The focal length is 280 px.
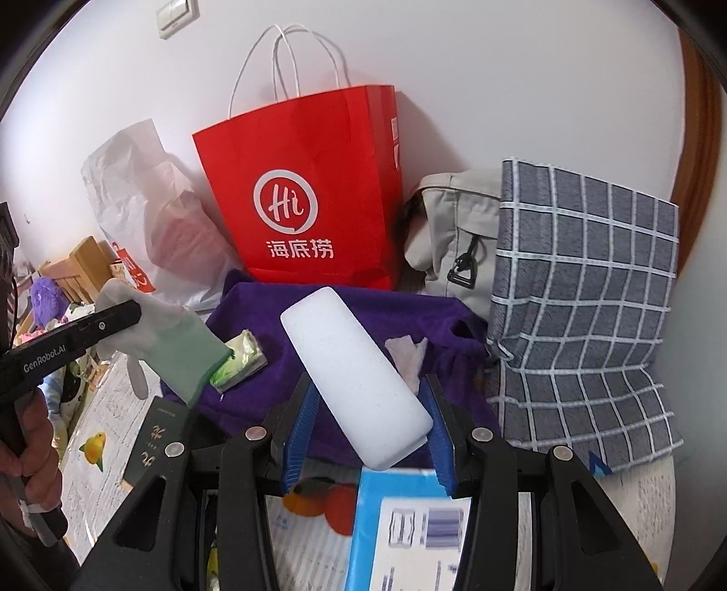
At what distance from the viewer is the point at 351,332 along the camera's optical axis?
11.2 cm

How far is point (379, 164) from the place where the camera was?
0.849ft

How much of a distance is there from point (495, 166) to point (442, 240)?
14.4 cm

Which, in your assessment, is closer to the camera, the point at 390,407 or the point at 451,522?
the point at 390,407

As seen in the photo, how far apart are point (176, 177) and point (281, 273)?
0.267 m

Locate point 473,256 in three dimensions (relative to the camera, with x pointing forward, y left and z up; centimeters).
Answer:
(29.2, -11.5, 5.8)

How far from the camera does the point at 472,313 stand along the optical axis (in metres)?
0.305

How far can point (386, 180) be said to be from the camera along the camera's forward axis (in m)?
0.285

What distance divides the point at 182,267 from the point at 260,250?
0.410 ft

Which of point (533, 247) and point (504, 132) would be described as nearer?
point (533, 247)

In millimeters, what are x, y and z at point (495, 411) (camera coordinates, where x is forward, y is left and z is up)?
(228, -116, -95)

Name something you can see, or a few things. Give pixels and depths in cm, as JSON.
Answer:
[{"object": "purple cloth", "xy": [282, 364], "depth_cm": 32.5}, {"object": "beige bag", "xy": [455, 227], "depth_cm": 29.0}, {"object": "dark green booklet", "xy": [155, 441], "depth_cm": 19.5}, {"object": "blue-and-white box", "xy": [409, 523], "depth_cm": 14.8}, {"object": "white sponge block", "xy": [359, 378], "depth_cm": 10.0}, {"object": "grey checked cloth", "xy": [586, 296], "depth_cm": 21.8}]

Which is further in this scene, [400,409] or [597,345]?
[597,345]

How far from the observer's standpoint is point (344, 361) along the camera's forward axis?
4.11 inches

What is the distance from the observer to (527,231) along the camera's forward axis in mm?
207

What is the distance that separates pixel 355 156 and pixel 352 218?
0.238 ft

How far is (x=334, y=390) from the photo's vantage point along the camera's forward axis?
0.099 m

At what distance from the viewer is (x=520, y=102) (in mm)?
242
